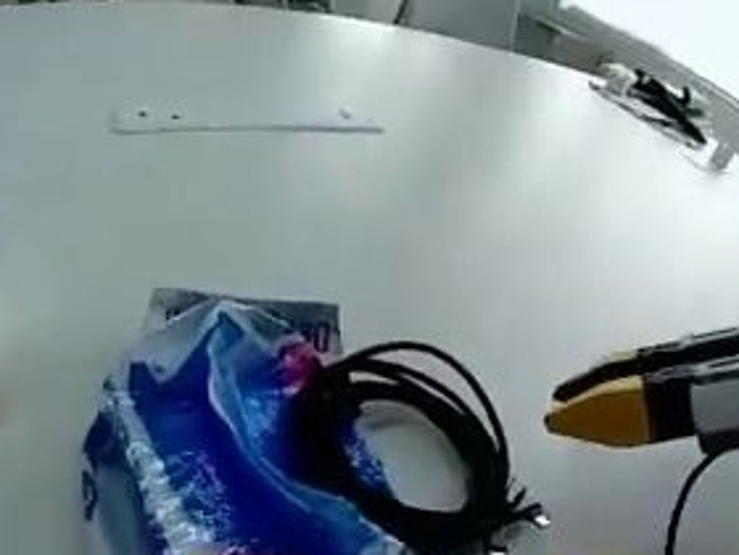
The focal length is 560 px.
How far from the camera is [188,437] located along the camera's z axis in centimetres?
20.8

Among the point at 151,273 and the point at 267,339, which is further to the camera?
the point at 151,273

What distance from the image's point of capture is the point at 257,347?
252 mm

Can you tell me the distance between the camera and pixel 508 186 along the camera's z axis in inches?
23.13

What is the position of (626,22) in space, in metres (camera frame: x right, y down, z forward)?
(1.251, -1.311, 2.369)

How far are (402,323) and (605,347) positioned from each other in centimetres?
16.4

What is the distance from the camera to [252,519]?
0.187 meters

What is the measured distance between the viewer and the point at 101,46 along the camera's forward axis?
0.639 meters

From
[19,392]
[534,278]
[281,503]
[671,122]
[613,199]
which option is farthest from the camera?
[671,122]

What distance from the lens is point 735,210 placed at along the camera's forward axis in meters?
0.904

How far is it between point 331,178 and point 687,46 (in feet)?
8.069

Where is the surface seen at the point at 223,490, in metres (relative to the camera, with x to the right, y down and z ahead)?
(-0.057, 0.079, 0.194)

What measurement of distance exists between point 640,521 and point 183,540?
0.241 m

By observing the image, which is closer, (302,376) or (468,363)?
(302,376)

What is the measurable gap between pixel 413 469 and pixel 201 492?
0.109 metres

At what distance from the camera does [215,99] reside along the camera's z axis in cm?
56.5

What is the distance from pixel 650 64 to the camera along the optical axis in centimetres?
227.3

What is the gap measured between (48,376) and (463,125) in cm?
60.0

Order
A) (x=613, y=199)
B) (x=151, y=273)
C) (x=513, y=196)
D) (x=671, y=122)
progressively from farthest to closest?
(x=671, y=122) → (x=613, y=199) → (x=513, y=196) → (x=151, y=273)

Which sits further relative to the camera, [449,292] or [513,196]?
[513,196]

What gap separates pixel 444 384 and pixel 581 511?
0.107 metres

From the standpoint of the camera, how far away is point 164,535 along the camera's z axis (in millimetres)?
177

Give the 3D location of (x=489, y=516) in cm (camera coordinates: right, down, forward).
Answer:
(5.2, 10.5, 22.5)
